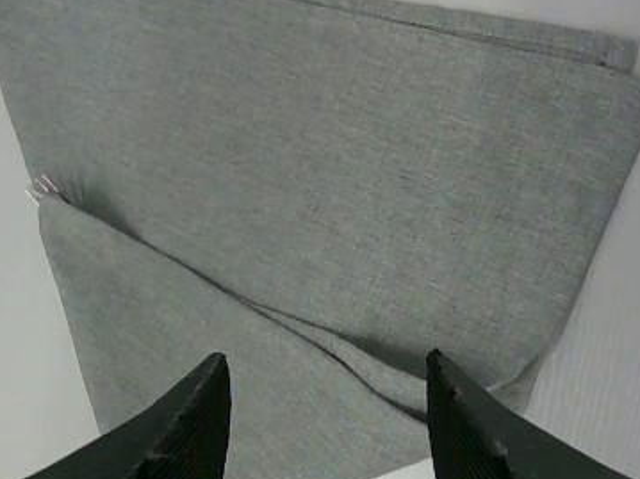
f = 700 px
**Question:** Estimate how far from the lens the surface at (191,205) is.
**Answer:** About 40.5 centimetres.

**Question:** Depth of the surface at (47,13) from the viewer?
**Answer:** About 46.8 centimetres.

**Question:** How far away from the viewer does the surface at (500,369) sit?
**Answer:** About 31.7 centimetres.

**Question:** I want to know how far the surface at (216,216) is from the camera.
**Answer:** About 39.7 centimetres.

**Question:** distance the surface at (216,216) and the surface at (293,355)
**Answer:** About 9.1 centimetres.

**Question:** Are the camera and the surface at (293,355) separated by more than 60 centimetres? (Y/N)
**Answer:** N.

